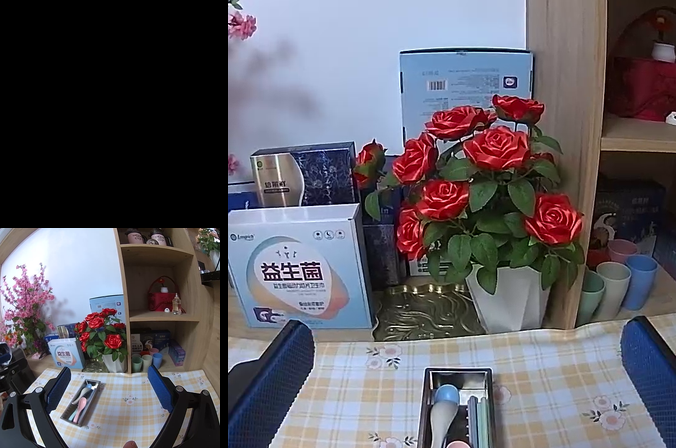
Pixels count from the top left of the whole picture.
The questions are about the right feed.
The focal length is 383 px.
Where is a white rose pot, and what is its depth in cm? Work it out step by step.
Position in the image: (509, 305)
Endpoints: (473, 304), (549, 294)
Span in pixels = √((549 − 473)² + (304 − 294)²) = 77 px
Actual span ≈ 13.0 cm
Depth = focal length × actual span / span in pixels = 383 × 13.0 / 77 = 64.7 cm
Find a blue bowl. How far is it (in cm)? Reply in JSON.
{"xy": [446, 394], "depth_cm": 50.3}
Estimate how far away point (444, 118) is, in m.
0.518
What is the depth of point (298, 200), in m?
0.710
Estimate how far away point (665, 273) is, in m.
0.866
